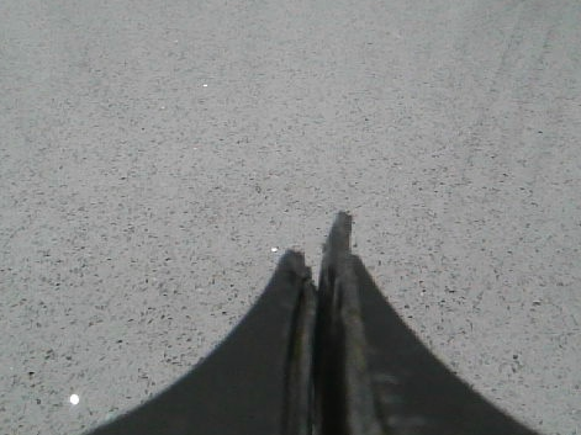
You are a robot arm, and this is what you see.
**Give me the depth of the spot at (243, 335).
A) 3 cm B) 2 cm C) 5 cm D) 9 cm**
D

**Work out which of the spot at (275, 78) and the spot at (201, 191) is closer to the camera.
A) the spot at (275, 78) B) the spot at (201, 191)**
B

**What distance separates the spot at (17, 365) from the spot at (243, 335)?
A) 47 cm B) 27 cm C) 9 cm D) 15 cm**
B

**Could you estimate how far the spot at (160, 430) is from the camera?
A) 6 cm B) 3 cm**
A

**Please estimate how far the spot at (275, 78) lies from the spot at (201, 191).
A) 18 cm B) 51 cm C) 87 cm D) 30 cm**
A

